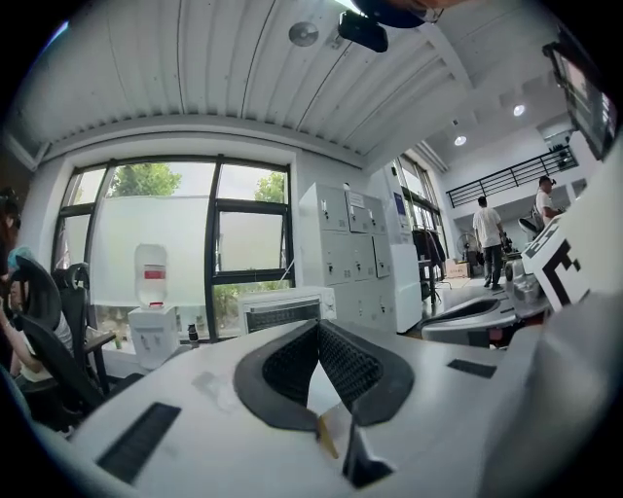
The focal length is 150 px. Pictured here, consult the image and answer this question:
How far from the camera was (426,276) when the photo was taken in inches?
92.37

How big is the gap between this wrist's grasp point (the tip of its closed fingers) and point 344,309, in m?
1.149

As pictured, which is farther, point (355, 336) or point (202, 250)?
point (202, 250)

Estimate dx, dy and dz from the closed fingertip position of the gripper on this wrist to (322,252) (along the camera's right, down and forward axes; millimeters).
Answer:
(51, -22, 1032)

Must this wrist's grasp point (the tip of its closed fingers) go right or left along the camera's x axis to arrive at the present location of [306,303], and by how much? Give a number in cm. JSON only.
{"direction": "left", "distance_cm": 4.4}

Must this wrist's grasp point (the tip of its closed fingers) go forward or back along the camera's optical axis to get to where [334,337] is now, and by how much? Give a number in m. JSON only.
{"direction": "back", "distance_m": 0.025}

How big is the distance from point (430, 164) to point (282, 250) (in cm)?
646.3

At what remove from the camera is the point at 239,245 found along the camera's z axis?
160.6 cm

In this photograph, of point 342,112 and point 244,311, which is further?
point 342,112

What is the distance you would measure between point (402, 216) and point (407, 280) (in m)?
1.570

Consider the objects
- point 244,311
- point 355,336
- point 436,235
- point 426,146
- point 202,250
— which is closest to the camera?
point 355,336

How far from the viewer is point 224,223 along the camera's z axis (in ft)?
5.074

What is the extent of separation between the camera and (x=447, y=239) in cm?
430.5

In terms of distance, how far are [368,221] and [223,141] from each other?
1857 mm

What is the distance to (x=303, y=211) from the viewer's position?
147.1 centimetres

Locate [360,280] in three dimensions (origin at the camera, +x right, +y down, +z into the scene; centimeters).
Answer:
(40.6, 28.9, 126.4)

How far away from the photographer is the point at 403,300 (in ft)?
4.664

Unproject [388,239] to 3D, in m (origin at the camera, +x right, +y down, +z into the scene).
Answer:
(0.821, -0.096, 1.538)

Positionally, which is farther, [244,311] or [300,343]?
[244,311]

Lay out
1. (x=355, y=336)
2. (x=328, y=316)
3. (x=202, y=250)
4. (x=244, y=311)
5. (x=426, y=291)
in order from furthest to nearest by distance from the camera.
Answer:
(x=426, y=291), (x=202, y=250), (x=328, y=316), (x=244, y=311), (x=355, y=336)

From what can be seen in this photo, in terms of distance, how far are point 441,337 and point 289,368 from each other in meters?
0.150

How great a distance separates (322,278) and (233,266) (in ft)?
3.564

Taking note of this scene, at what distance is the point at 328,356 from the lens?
8.6 cm

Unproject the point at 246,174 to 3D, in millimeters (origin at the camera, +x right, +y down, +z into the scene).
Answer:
(-888, -963, 1697)

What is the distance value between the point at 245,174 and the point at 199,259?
118.6cm

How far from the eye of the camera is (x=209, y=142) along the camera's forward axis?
1.255m

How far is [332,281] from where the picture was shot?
1136 mm
